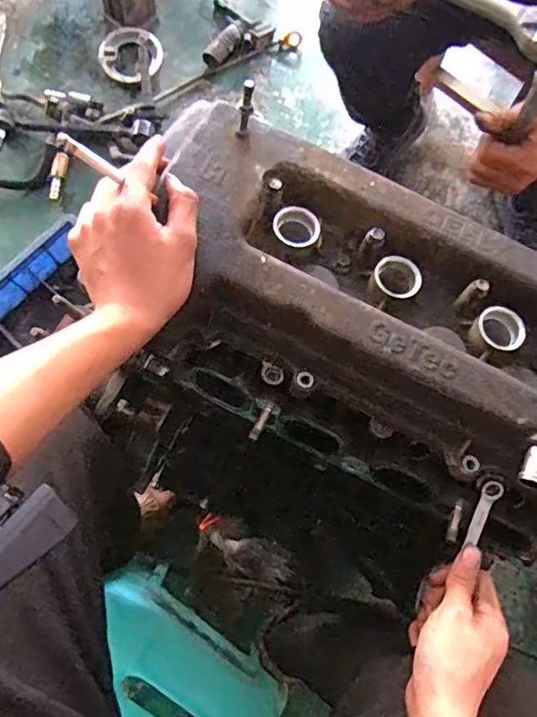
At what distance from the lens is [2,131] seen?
41.50 inches

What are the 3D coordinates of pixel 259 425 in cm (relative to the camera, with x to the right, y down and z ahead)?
(-0.7, 5.5, 46.5)

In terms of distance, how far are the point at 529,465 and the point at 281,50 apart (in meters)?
1.032

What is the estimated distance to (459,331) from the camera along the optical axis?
44.4 centimetres

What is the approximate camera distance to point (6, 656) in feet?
1.333

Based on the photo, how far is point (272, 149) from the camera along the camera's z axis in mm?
445

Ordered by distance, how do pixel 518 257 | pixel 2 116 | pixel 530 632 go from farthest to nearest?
1. pixel 2 116
2. pixel 530 632
3. pixel 518 257

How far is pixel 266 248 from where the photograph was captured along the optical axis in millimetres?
459

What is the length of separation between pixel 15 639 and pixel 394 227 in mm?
416

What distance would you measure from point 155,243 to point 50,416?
0.132 meters

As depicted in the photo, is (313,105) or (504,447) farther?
(313,105)

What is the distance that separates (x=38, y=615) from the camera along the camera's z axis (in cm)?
43.8

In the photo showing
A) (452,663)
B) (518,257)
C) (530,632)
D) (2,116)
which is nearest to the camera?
(452,663)

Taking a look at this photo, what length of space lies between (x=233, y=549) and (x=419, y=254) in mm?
639

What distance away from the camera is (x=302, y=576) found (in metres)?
0.917

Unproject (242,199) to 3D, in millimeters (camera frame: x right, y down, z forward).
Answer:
(-19, -119, 428)

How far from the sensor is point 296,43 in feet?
3.770

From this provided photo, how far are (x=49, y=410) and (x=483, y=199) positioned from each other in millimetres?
1004

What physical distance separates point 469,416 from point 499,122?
285 mm

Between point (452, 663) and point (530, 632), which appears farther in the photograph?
point (530, 632)

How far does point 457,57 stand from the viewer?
1128mm

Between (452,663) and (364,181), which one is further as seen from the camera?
(364,181)

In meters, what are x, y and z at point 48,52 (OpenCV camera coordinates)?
(-0.438, -0.608, 1.137)
